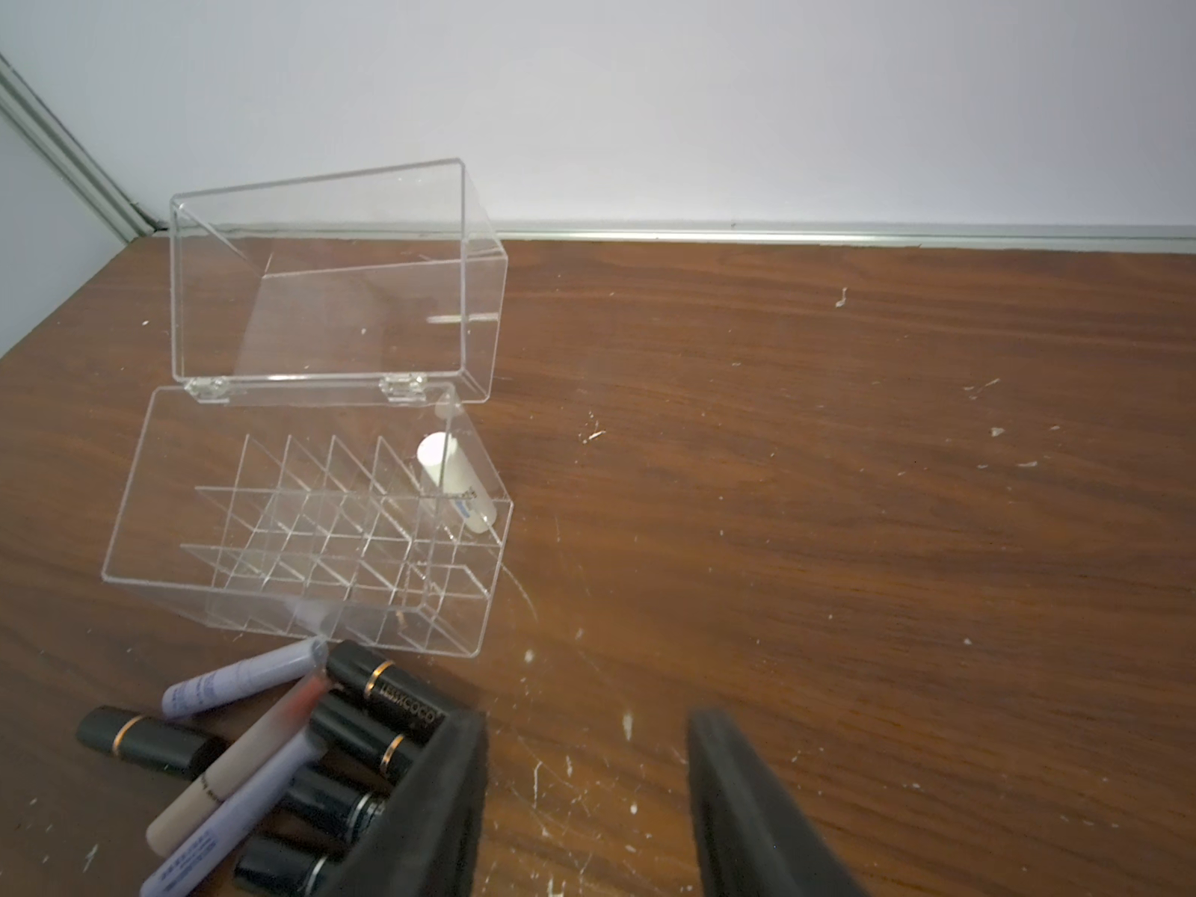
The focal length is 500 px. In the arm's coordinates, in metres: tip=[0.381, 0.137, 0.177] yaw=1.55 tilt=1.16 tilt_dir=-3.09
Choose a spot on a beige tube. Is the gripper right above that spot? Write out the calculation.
Beige tube: at (211, 793)
Going straight down, the gripper lands at: (628, 823)
Gap right in the picture ≈ -0.196 m
Gap up in the picture ≈ 0.011 m
Picture right, in the arm's axes = (cos(yaw), sin(yaw)) = (cos(1.55), sin(1.55)) = (0.021, 1.000)
Picture up, in the arm's axes = (-sin(yaw), cos(yaw)) = (-1.000, 0.021)
Move = gap right · picture right + gap up · picture up = -0.196 · (0.021, 1.000) + 0.011 · (-1.000, 0.021) = (-0.015, -0.196) m
Goal = tip + move = (0.381, 0.137) + (-0.015, -0.196) = (0.366, -0.059) m
Length of the move = √((-0.015)² + (-0.196)²) = 0.197 m
Lined up (within 0.02 m)? 0.197 ≥ 0.02, so no
